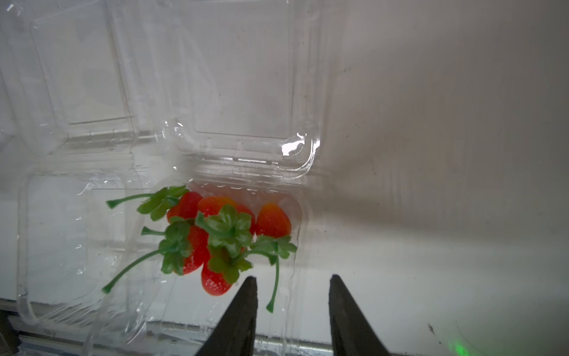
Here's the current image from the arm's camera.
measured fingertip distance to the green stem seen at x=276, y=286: 6.6 cm
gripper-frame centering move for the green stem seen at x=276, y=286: left by 0.9 cm / down by 5.2 cm
